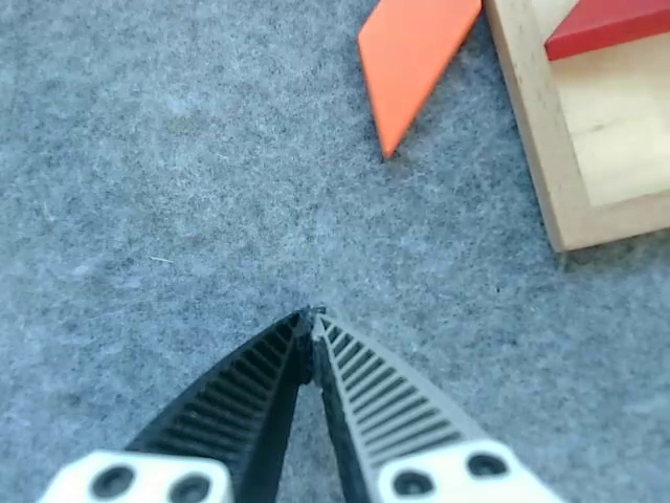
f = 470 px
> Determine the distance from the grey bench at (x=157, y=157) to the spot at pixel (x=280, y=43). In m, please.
0.050 m.
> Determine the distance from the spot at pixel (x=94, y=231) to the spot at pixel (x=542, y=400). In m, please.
0.136 m.
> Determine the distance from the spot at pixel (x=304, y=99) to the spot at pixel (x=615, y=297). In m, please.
0.101 m.
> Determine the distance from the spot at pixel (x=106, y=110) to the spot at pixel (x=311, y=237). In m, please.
0.075 m.
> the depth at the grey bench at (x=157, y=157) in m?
0.143 m.
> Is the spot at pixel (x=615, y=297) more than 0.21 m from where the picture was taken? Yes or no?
No.
